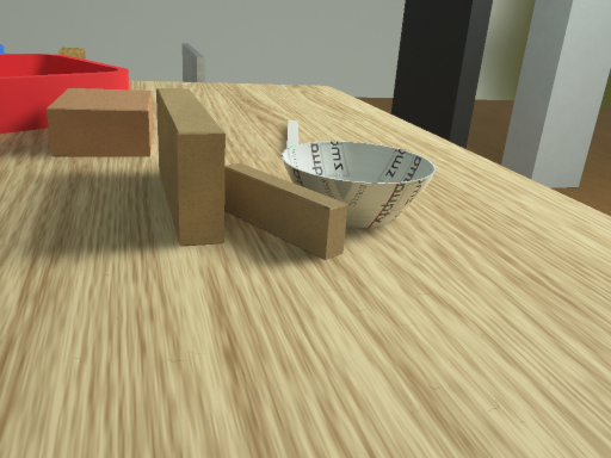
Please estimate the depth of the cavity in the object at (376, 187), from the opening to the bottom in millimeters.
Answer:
27 mm
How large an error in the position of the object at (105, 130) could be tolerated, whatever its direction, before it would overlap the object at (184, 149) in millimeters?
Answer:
36 mm
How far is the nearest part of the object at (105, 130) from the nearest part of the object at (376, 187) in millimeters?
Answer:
122 mm
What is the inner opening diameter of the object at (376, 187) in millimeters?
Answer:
84 mm
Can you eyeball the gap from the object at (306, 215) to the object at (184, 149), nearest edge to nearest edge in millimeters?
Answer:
7 mm
